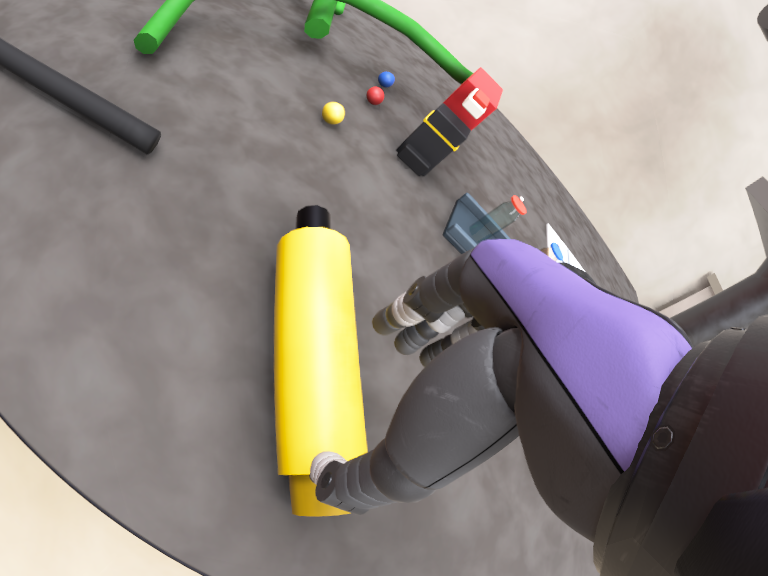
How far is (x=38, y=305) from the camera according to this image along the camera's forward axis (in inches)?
5.67

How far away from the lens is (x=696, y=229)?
2294mm

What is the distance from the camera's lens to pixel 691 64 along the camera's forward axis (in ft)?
5.167

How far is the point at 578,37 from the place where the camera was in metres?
1.841

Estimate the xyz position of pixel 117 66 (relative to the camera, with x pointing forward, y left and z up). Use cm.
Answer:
(23.4, 24.6, 20.5)

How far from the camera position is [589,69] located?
195.6 cm

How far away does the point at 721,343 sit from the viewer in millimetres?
41

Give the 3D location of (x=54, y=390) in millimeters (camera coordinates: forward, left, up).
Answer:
(135, 175, -54)

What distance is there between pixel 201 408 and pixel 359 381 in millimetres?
95

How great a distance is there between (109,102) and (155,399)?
0.221m

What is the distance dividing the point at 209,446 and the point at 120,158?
0.211 metres

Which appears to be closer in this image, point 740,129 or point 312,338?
point 312,338

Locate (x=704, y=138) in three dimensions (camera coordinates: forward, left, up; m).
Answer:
(1.846, -2.386, 1.113)

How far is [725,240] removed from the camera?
2.207 meters

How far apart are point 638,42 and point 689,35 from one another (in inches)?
16.53

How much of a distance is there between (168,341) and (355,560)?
0.182 meters

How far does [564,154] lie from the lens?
2.437 metres

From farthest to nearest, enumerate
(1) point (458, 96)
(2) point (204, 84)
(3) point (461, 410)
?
(1) point (458, 96) > (2) point (204, 84) > (3) point (461, 410)

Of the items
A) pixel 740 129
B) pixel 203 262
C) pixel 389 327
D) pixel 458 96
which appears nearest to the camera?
pixel 389 327

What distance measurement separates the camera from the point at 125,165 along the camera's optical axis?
0.697 ft

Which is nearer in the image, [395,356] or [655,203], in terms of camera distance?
[395,356]

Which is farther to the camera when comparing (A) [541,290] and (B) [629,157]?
(B) [629,157]
